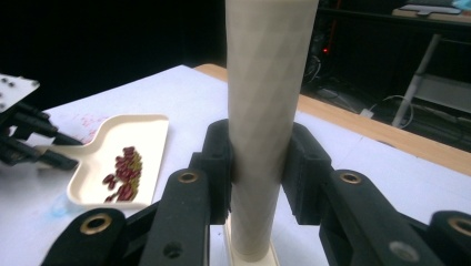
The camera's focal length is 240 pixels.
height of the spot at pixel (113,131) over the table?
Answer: Its height is 1.6 centimeters.
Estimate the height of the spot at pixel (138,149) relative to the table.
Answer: Its height is 0.0 centimeters.
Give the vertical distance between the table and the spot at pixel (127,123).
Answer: It's 1.8 centimeters up.
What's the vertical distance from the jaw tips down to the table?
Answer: The tips are 17.8 centimeters up.
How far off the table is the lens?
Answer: The camera is at 25.0 centimeters.
